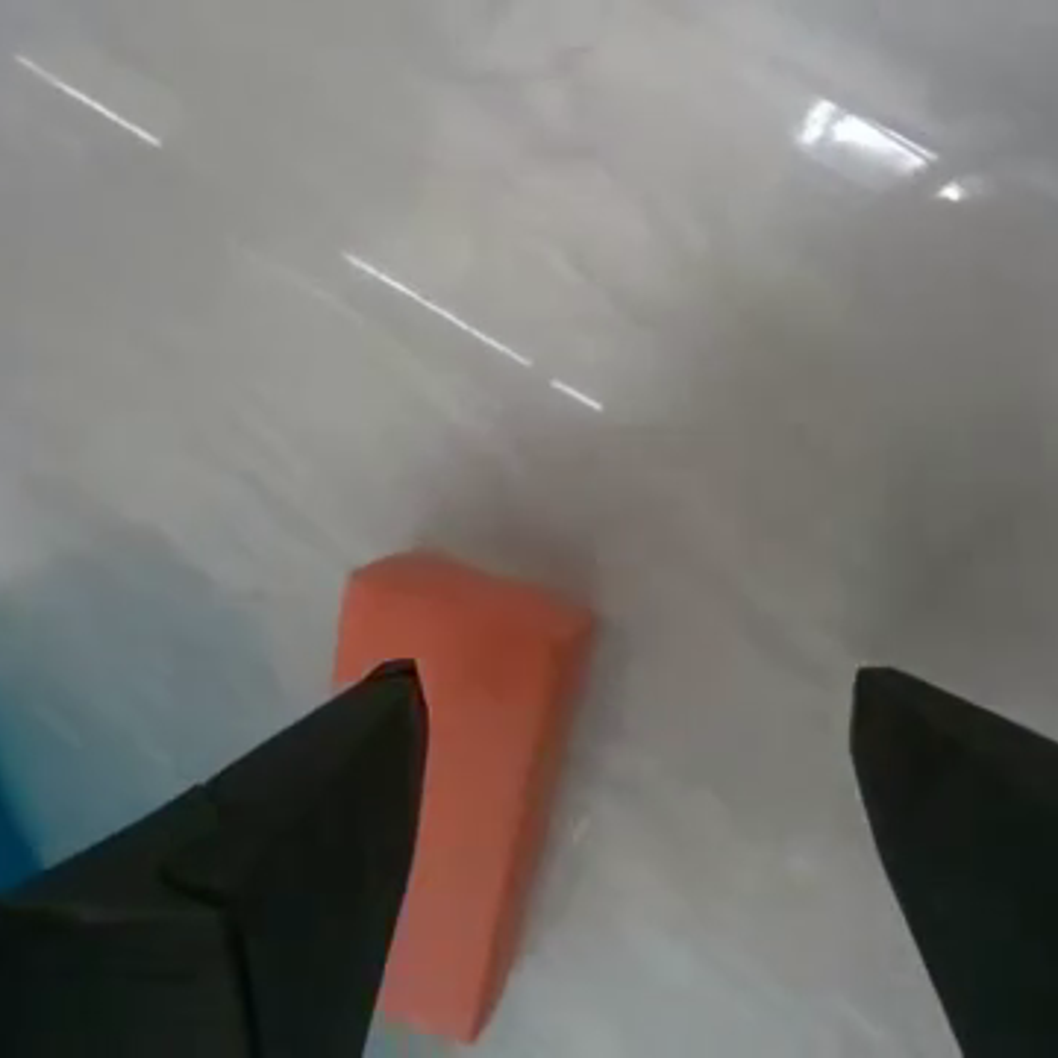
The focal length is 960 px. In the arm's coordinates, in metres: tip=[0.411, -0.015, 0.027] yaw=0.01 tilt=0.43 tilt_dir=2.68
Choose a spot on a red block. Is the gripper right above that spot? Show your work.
Red block: at (454, 789)
Where the gripper would land: (694, 654)
Offset right in the image ≈ -0.027 m
Offset up in the image ≈ -0.016 m
Image right, in the arm's axes = (cos(yaw), sin(yaw)) = (cos(0.01), sin(0.01)) = (1.000, 0.010)
Image up, in the arm's axes = (-sin(yaw), cos(yaw)) = (-0.010, 1.000)
Move = offset right × image right + offset up × image up = -0.027 × (1.000, 0.010) + (-0.016) × (-0.010, 1.000) = (-0.027, -0.016) m
Goal = tip + move = (0.411, -0.015) + (-0.027, -0.016) = (0.384, -0.031) m
Distance to move = √((-0.027)² + (-0.016)²) = 0.031 m
Lined up (within 0.02 m)? 0.031 ≥ 0.02, so no
